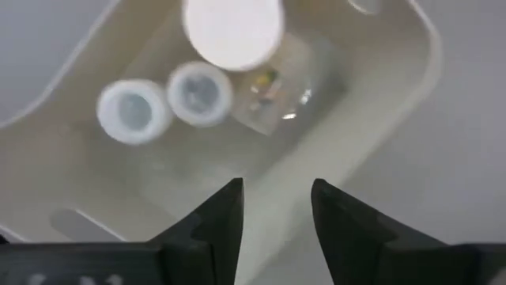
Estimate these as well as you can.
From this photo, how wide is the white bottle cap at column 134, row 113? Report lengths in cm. ~3.4 cm
